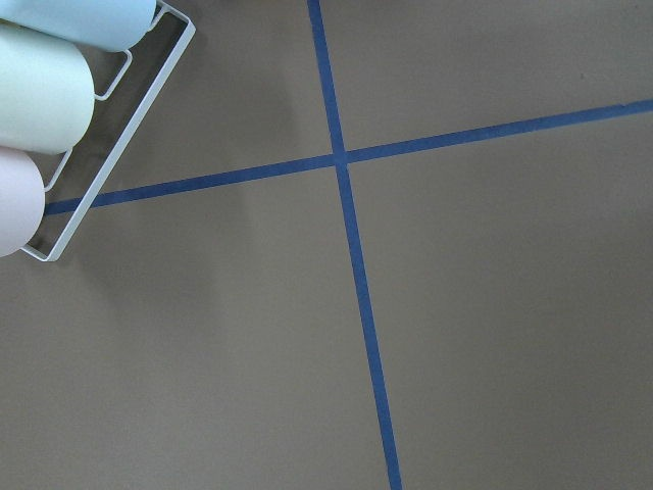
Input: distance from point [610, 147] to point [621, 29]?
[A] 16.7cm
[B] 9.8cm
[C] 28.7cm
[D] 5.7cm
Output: [B]
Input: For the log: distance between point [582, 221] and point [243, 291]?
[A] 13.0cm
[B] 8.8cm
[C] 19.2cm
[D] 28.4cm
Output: [D]
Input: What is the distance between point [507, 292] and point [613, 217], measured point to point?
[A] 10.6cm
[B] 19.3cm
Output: [A]
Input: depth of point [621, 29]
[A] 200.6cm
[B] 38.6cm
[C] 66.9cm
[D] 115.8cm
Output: [B]
